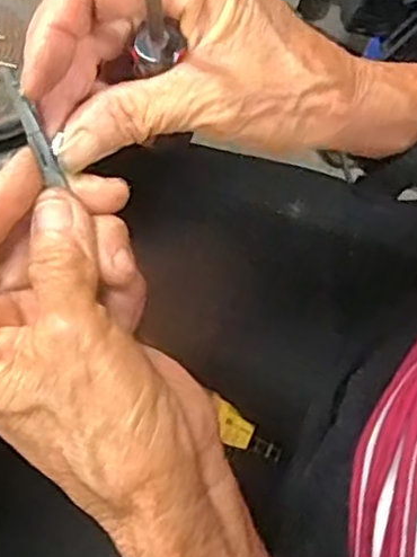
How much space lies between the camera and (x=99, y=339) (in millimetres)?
210

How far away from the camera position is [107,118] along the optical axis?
235mm

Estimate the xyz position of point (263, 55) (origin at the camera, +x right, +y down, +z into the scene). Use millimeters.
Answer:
(17, -71, 236)

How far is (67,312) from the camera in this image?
21.1cm

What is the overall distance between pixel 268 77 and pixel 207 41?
2.2 centimetres

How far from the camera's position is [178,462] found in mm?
215

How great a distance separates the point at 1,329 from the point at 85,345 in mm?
34

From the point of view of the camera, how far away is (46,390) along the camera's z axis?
0.686 ft

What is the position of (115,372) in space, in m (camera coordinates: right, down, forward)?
(-0.026, 0.025, 0.209)

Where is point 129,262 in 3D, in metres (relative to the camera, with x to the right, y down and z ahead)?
(-0.026, -0.006, 0.242)

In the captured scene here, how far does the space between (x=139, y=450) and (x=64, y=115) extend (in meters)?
0.108

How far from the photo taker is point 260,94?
23.3 cm

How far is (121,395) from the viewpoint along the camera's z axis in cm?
20.9

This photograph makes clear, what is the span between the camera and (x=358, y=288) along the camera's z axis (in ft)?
1.370

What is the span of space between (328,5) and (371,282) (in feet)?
2.485

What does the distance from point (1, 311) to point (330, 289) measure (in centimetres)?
22.9

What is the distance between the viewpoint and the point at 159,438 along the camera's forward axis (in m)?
0.213
